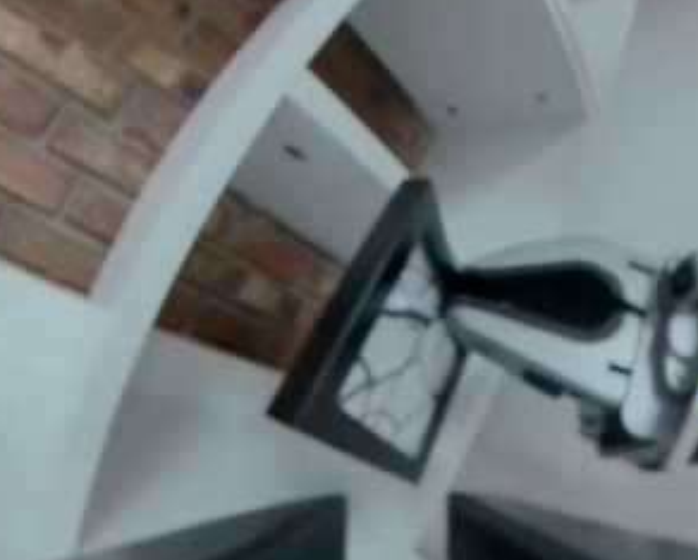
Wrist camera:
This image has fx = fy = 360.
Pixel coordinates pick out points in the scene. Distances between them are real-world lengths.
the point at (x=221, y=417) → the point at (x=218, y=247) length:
211 mm.
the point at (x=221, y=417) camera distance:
357 mm.
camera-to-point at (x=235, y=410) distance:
378 mm.
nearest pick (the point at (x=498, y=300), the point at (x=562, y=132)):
The point at (x=498, y=300).
